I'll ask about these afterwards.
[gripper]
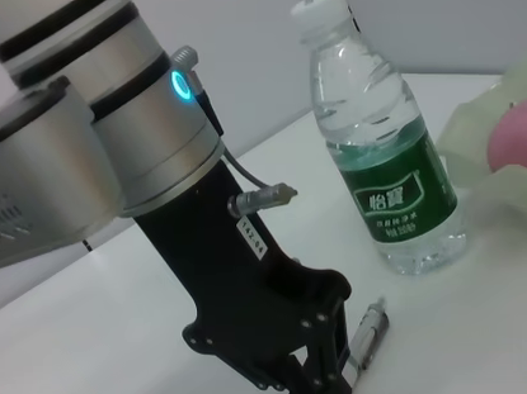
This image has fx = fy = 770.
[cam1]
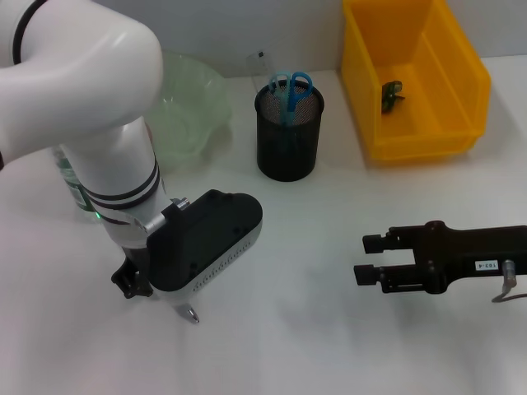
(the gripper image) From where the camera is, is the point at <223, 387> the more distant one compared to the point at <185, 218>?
Yes.
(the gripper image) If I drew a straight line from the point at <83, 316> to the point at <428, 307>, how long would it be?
That's roughly 35.8 centimetres.
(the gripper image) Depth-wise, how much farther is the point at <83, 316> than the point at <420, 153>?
Roughly 24.1 centimetres.
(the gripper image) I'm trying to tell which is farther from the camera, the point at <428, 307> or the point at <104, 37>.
I'd go with the point at <428, 307>.
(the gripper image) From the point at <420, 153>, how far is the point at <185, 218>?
I'd say 17.9 centimetres.
